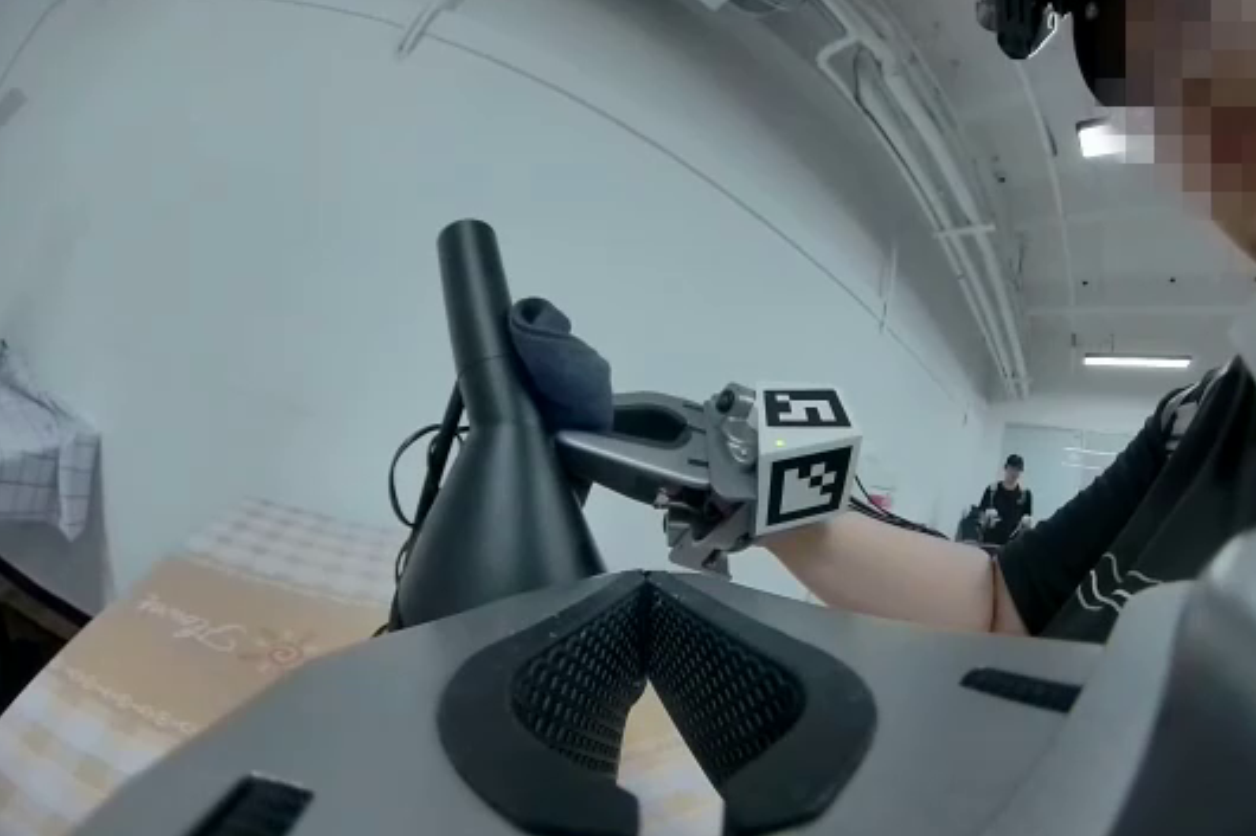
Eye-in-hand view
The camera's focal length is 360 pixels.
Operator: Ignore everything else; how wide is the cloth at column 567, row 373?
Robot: 4.2 cm.
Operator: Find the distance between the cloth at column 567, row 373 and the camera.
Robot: 20.3 cm.
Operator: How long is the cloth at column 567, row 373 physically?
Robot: 8.6 cm.
